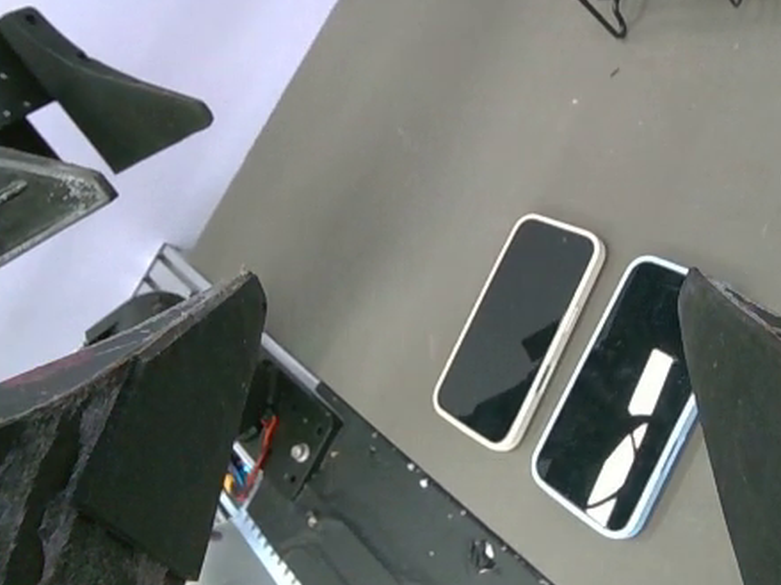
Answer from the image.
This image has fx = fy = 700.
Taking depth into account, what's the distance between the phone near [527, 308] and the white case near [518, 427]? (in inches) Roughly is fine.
Looks like 3 in.
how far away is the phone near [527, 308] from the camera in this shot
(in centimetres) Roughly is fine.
47 cm.
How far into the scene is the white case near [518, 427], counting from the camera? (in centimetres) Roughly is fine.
Estimated at 44 cm.
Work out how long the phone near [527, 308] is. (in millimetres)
I make the phone near [527, 308] about 154 mm.
